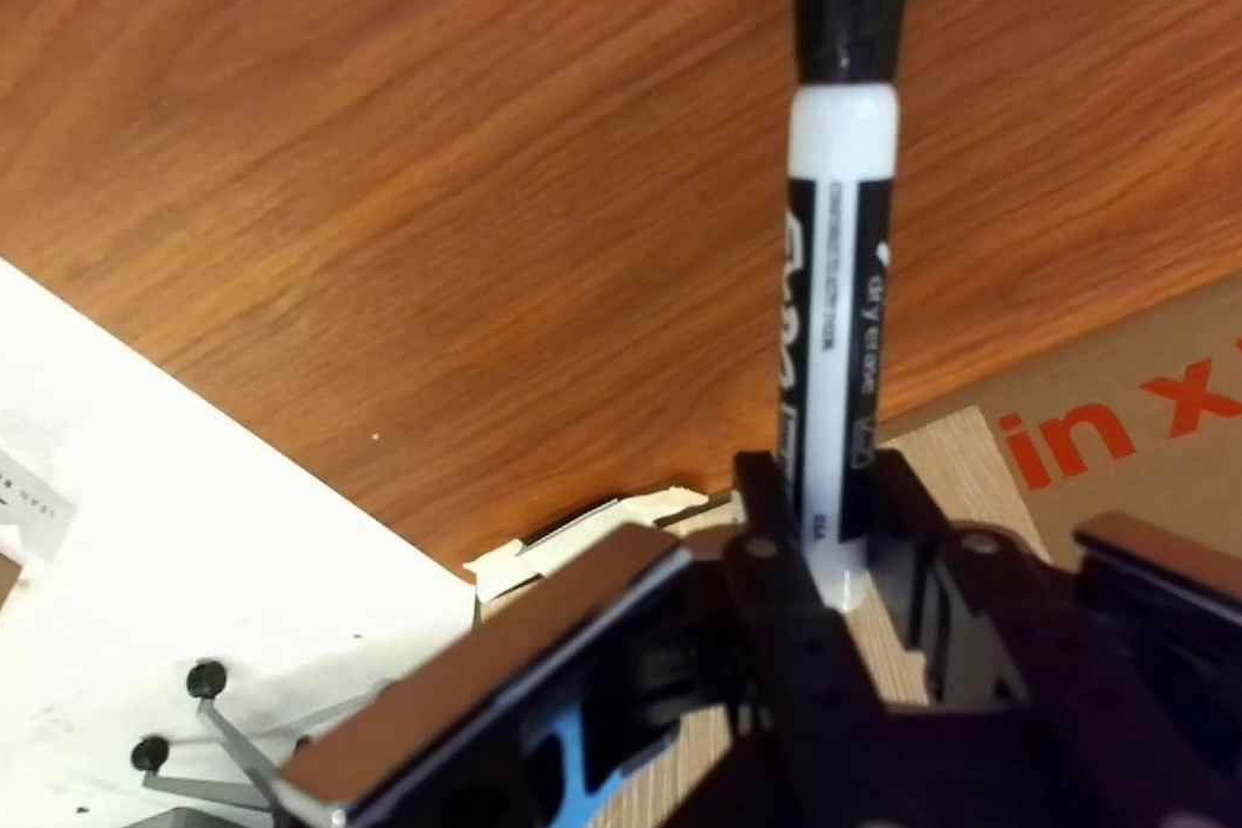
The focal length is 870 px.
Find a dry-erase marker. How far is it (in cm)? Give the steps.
Location: (846, 110)
Edges: (784, 290), (885, 296)
Apparent size = √((885 − 784)² + (296 − 290)²) = 101 px
True size ≈ 1.6 cm
Distance = focal length × true size / apparent size = 870 × 1.6 / 101 = 13.8 cm
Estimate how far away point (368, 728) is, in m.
0.090
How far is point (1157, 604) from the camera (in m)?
0.114
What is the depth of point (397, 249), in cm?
24.3
